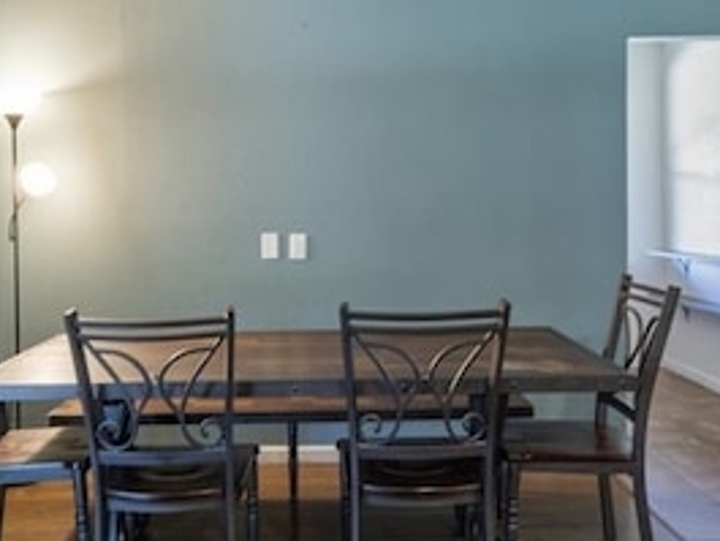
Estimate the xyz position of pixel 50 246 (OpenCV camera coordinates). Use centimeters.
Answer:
(-153, -12, 376)

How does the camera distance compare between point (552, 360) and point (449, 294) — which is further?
point (449, 294)

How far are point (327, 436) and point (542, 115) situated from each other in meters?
1.90

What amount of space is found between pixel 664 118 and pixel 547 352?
4121 millimetres

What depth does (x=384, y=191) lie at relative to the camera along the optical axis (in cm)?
384

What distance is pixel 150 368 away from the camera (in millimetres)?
2653

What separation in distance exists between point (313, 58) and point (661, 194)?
12.4ft

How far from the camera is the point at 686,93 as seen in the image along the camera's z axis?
237 inches

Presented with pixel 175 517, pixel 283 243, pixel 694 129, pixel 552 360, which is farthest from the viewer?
pixel 694 129

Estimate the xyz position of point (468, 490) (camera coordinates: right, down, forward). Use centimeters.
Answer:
(31, 65, 238)

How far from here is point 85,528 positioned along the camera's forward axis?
8.44ft

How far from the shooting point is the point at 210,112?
3.77 meters

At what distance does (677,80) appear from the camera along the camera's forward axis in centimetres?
611

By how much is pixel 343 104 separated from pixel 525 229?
1084mm

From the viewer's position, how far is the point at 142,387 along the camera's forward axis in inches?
90.0

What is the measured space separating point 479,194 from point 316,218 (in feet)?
2.66

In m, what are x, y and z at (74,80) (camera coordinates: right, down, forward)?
(-1.41, -0.94, 3.72)

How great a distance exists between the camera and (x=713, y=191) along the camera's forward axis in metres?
5.70

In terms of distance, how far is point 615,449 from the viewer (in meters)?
2.73

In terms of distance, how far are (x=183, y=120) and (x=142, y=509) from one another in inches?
81.7

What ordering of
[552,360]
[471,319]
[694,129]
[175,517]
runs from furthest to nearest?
[694,129]
[175,517]
[552,360]
[471,319]

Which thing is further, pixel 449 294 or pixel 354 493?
pixel 449 294

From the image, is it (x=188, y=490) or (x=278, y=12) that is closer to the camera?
(x=188, y=490)
